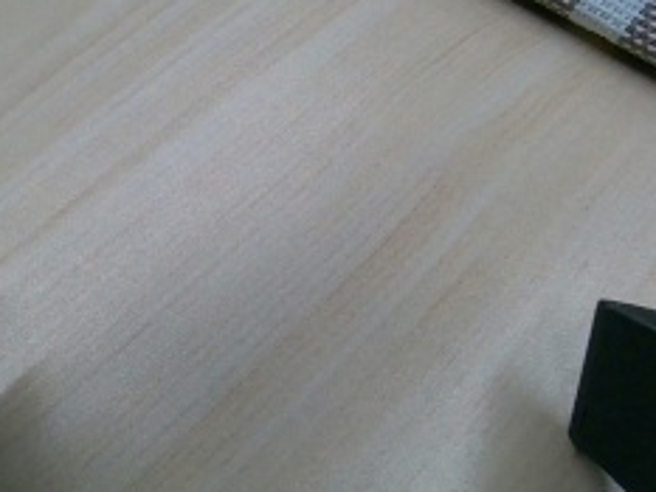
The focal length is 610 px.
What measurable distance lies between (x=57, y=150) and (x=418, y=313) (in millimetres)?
77

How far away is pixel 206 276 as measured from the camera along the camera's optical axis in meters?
0.109

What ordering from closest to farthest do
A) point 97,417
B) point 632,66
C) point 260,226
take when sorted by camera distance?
point 97,417 < point 260,226 < point 632,66

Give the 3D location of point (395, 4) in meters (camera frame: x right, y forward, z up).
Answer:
(0.015, 0.150, 0.056)

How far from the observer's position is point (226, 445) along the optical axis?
0.313 feet

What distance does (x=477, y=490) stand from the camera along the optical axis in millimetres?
99

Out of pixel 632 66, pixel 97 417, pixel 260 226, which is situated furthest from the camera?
pixel 632 66

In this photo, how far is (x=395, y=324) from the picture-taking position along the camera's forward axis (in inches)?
4.35

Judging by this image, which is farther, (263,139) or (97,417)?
(263,139)

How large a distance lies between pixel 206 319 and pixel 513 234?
6.0 centimetres

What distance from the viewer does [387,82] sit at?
138mm

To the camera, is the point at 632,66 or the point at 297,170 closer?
the point at 297,170

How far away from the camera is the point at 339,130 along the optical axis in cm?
13.0

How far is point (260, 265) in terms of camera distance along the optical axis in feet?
0.367

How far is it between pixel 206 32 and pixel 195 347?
0.246 feet

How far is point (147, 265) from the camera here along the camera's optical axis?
108 mm

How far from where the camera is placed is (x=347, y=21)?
0.477 feet

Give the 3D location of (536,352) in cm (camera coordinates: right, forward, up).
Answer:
(3.5, 11.2, -1.9)

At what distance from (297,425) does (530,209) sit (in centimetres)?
6.3

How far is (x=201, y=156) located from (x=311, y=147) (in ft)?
0.073

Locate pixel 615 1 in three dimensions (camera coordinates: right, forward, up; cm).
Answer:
(6.0, 14.6, 5.2)

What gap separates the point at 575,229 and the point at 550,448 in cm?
4.3
